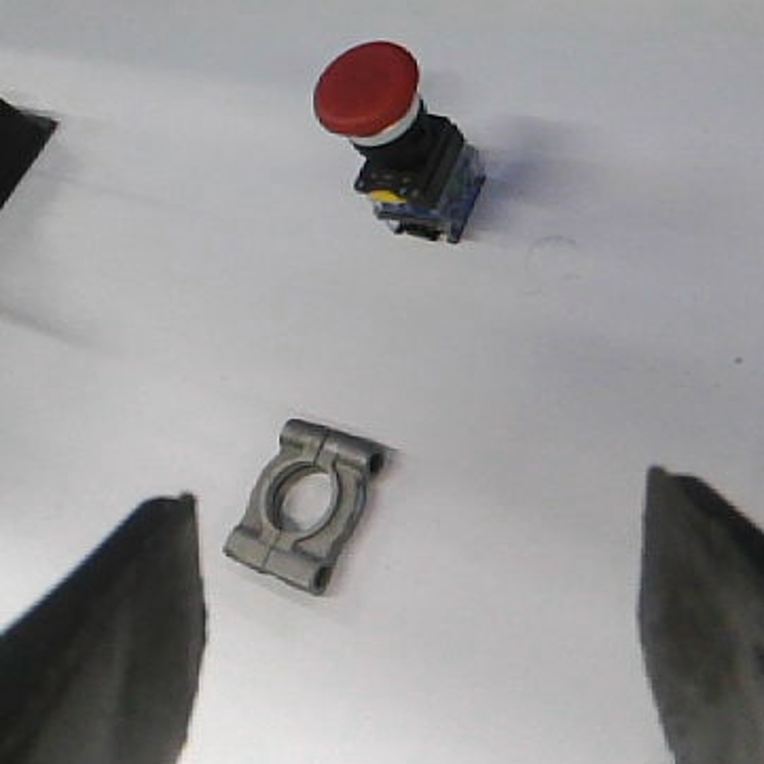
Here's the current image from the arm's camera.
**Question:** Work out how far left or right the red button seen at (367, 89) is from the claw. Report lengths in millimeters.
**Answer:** Left: 16 mm.

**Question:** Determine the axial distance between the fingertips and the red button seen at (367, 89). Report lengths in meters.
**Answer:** Roughly 0.248 m.

